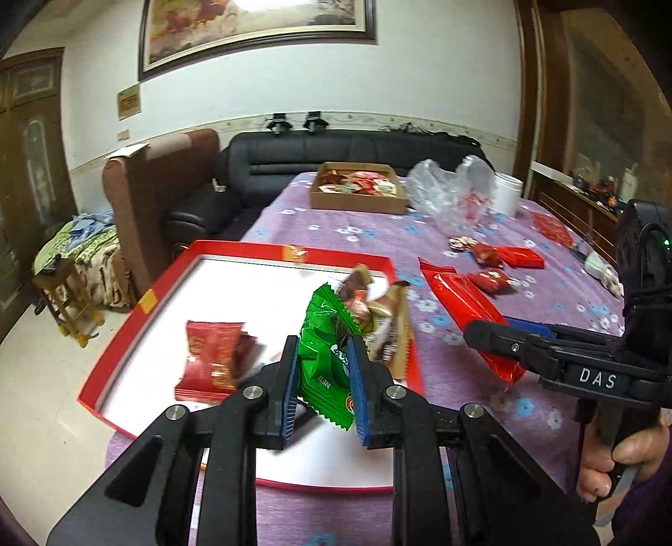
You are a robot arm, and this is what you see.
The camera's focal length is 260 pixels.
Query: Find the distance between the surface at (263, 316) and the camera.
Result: about 257 mm
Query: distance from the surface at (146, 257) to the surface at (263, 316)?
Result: about 1202 mm
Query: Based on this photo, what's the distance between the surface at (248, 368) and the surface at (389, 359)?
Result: about 115 mm
